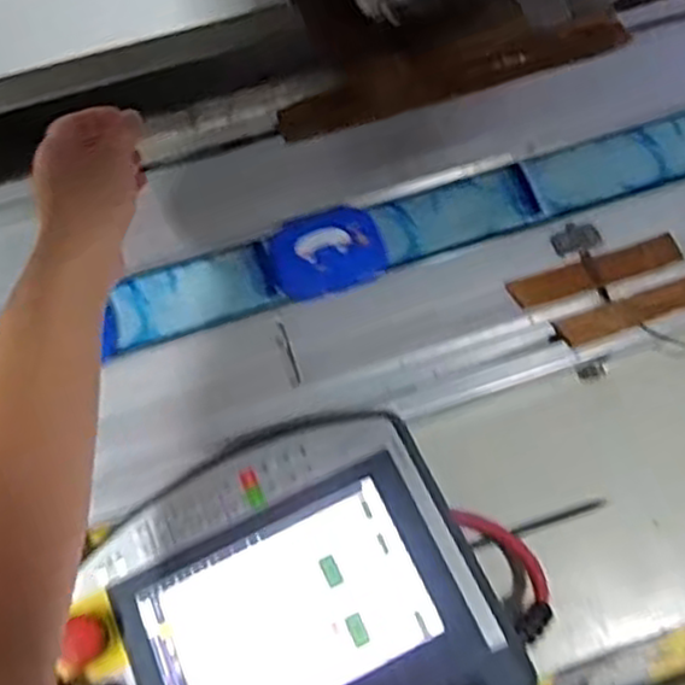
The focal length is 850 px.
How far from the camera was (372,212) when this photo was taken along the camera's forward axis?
2.051 feet

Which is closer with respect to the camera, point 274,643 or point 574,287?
point 274,643

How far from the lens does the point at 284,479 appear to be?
53.1 centimetres

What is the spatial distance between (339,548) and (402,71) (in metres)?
0.324

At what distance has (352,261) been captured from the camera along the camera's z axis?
1.968ft

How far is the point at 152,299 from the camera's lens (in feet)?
1.949

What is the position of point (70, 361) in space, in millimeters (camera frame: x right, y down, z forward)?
(-131, 8, 408)

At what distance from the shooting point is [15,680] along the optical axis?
0.347 meters

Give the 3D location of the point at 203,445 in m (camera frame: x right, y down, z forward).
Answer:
(-0.097, 0.070, 0.602)

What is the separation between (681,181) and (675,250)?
59mm

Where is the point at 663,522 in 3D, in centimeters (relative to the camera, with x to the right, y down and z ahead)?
(21.3, 11.7, 58.9)

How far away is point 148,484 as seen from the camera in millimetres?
597

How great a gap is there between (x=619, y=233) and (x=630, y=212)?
20mm

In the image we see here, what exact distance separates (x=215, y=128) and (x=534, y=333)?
0.385 m

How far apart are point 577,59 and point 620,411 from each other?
0.906ft

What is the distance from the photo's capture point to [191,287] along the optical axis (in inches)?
23.55

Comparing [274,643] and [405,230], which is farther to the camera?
[405,230]

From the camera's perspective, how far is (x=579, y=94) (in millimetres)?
655

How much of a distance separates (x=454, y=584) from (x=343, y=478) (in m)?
0.087

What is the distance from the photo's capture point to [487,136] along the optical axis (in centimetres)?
63.7

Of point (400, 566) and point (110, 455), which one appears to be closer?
point (400, 566)
